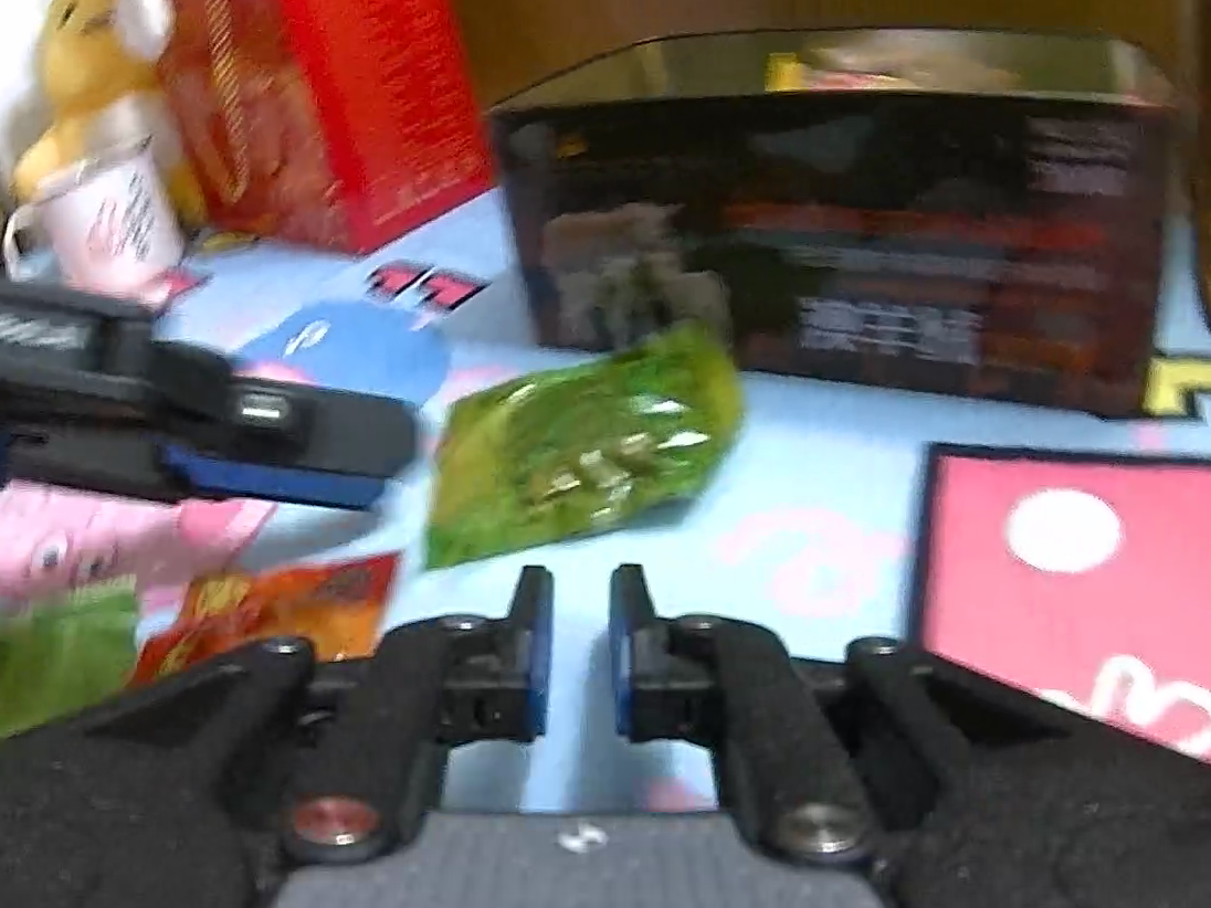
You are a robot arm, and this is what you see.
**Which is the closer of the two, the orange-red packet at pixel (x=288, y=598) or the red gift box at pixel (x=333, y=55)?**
orange-red packet

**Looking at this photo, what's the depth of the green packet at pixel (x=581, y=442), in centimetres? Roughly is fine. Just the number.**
20

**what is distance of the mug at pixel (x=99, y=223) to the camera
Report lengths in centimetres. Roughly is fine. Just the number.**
43

